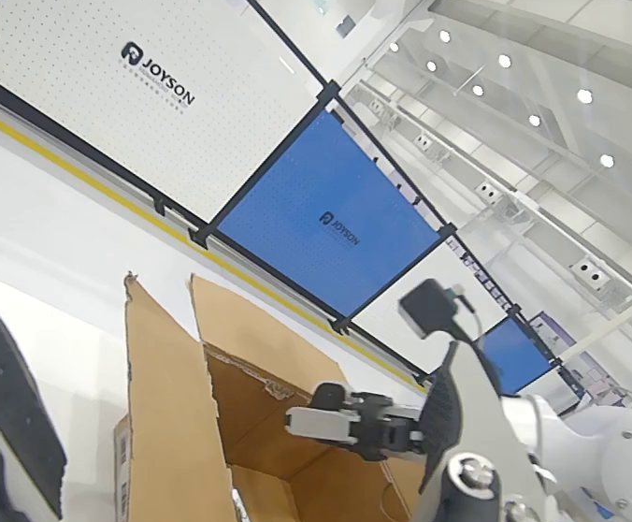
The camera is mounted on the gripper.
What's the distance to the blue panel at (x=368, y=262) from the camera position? ~130.3 inches
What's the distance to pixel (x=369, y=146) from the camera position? ~111.8 inches
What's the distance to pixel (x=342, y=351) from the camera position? ~130.6 inches
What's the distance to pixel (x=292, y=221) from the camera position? ~115.1 inches
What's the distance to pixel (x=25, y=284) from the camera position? ~52.2 inches
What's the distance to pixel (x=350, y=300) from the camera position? ~136.9 inches
